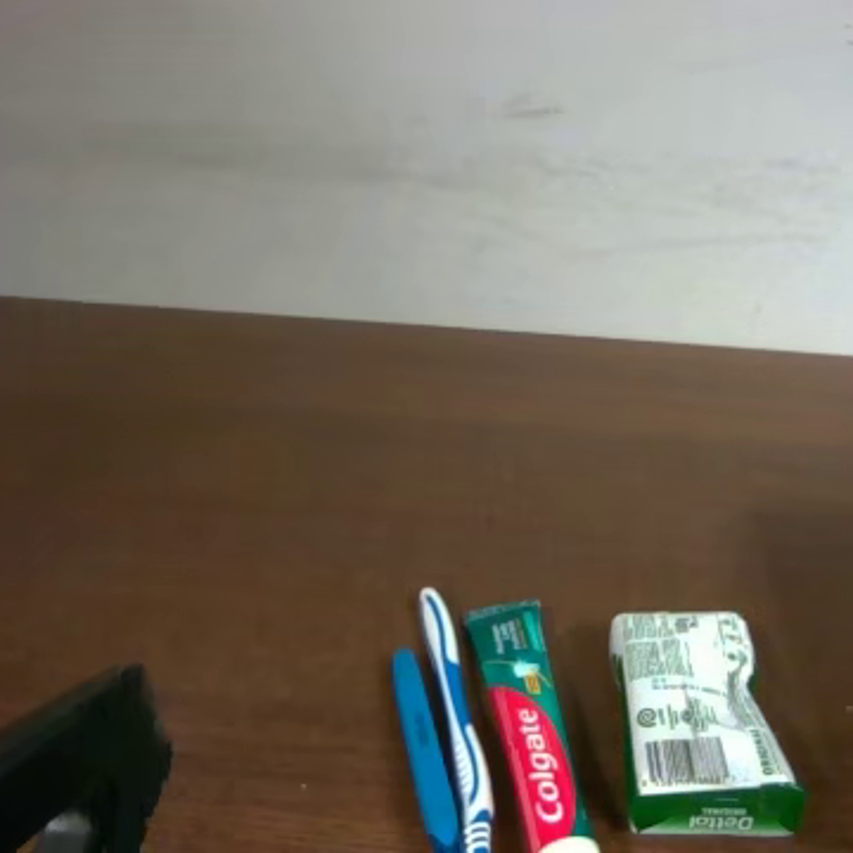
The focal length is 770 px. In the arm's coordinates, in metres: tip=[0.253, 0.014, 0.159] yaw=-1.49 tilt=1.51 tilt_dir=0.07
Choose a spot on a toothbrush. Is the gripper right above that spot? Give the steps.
Toothbrush: at (477, 804)
Where the gripper would land: below the image
Gap right in the image ≈ -0.011 m
Gap up in the image ≈ 0.091 m
Image right, in the arm's axes = (cos(yaw), sin(yaw)) = (cos(-1.49), sin(-1.49)) = (0.081, -0.997)
Image up, in the arm's axes = (-sin(yaw), cos(yaw)) = (0.997, 0.081)
Move = gap right × image right + gap up × image up = -0.011 × (0.081, -0.997) + 0.091 × (0.997, 0.081) = (0.090, 0.018) m
New position = tip + move = (0.253, 0.014) + (0.090, 0.018) = (0.343, 0.032) m
Length of the move = √(0.090² + 0.018²) = 0.092 m
Lined up (within 0.02 m)? 0.092 ≥ 0.02, so no
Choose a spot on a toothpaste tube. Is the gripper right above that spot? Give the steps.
Toothpaste tube: at (503, 626)
Where the gripper would land: below the image
Gap right in the image ≈ -0.006 m
Gap up in the image ≈ 0.177 m
Image right, in the arm's axes = (cos(yaw), sin(yaw)) = (cos(-1.49), sin(-1.49)) = (0.081, -0.997)
Image up, in the arm's axes = (-sin(yaw), cos(yaw)) = (0.997, 0.081)
Move = gap right × image right + gap up × image up = -0.006 × (0.081, -0.997) + 0.177 × (0.997, 0.081) = (0.176, 0.020) m
New position = tip + move = (0.253, 0.014) + (0.176, 0.020) = (0.429, 0.034) m
Length of the move = √(0.176² + 0.020²) = 0.177 m
Lined up (within 0.02 m)? 0.177 ≥ 0.02, so no
